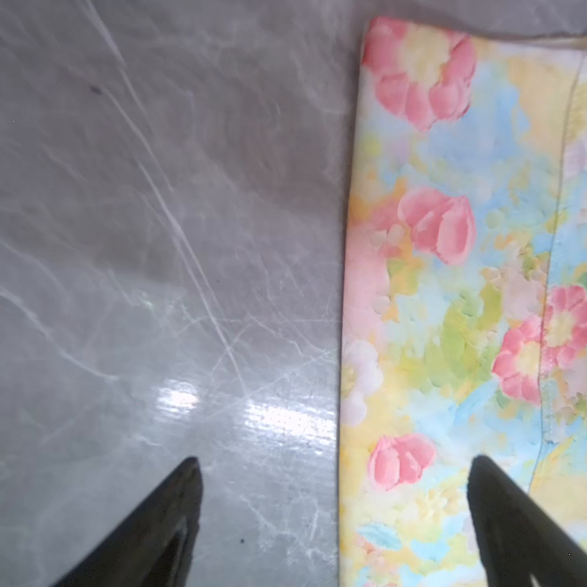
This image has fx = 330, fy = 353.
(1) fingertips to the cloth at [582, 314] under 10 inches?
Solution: yes
